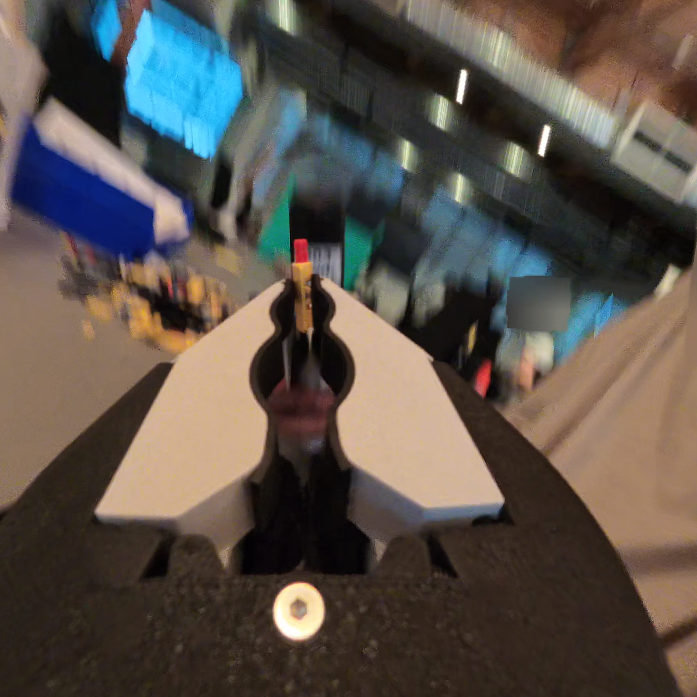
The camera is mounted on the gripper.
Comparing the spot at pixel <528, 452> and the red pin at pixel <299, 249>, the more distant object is the red pin at pixel <299, 249>.
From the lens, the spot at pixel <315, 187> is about 319 millimetres away.
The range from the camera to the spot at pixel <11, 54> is 371 millimetres.
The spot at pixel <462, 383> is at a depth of 94 millimetres.
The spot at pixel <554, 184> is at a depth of 5018 millimetres.
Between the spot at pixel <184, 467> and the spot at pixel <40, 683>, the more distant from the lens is the spot at pixel <184, 467>.
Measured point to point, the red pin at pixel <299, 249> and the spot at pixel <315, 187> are 202 millimetres apart.
